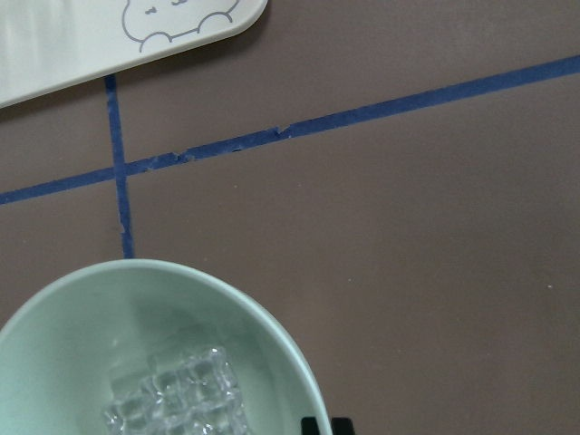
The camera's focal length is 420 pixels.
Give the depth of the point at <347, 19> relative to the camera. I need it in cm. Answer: About 28.4 cm.
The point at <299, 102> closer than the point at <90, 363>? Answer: No.
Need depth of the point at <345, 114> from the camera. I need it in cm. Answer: About 28.0 cm.
